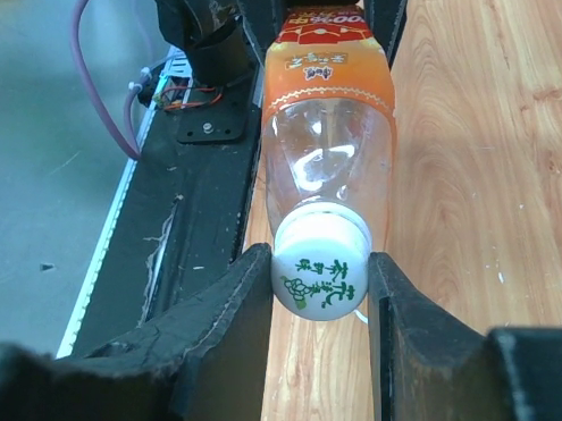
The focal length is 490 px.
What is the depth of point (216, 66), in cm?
50.0
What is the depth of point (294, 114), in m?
0.170
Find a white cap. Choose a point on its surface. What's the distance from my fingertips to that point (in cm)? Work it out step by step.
Where the fingertips would meet: at (320, 259), depth ≈ 14.9 cm
White cap: at (323, 237), depth ≈ 13.7 cm
Ahead = object depth - fingertip depth = 13.7 - 14.9 = -1.2 cm
Right of the fingertips ≈ 0.1 cm
Down from the fingertips ≈ -0.8 cm
Total distance = sqrt(ahead^2 + right^2 + down^2) = sqrt((-1.2)^2 + 0.1^2 + (-0.8)^2) = 1.4 cm
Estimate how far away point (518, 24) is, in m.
0.545
